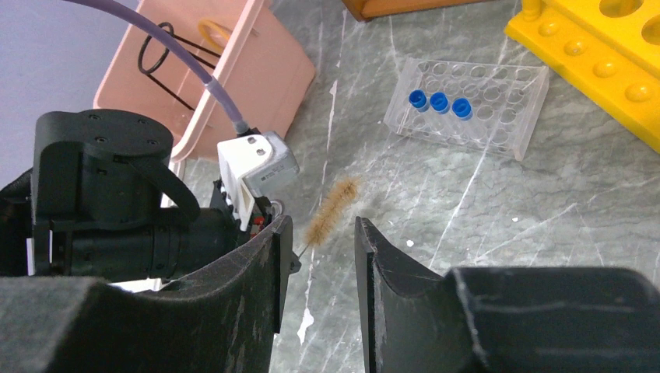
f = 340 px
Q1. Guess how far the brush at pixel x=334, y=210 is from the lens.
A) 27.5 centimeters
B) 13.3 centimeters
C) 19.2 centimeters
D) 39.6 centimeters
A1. D

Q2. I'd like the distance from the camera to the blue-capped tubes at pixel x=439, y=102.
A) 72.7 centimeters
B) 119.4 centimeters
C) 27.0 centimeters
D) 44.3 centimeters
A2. C

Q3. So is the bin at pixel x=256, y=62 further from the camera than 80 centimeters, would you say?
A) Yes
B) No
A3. B

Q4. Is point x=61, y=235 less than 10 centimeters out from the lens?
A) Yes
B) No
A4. B

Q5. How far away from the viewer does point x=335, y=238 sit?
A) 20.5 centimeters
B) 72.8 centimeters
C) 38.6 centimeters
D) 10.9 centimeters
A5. C

